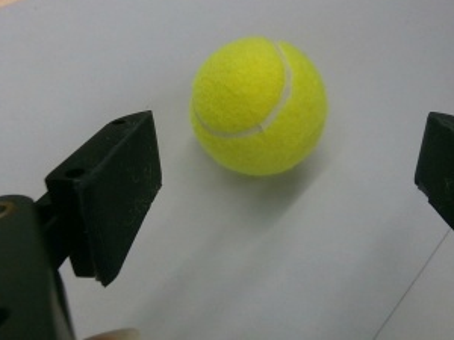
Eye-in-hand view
- distance camera to the tennis ball: 13.1 centimetres
- the tennis ball width across: 6.0 centimetres
